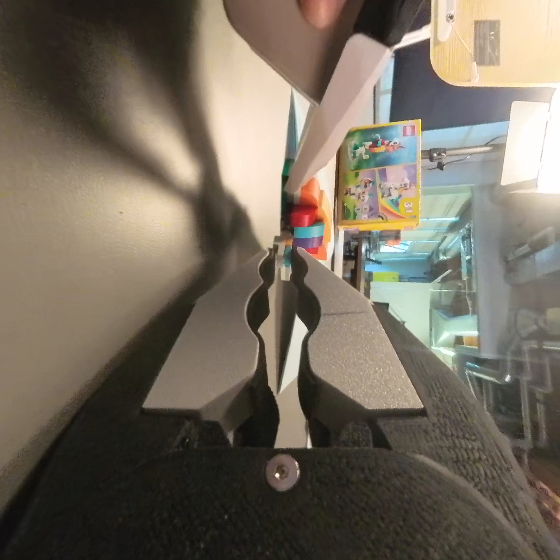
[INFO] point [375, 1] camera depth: 3.2 inches
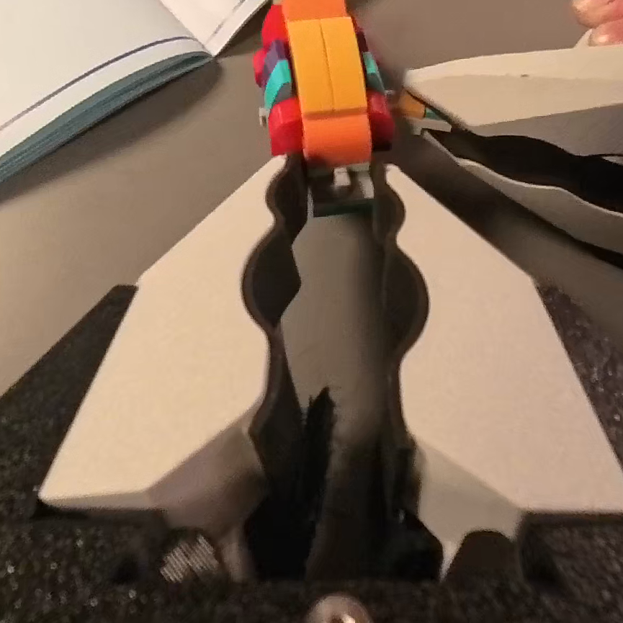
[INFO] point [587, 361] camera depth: 3.2 inches
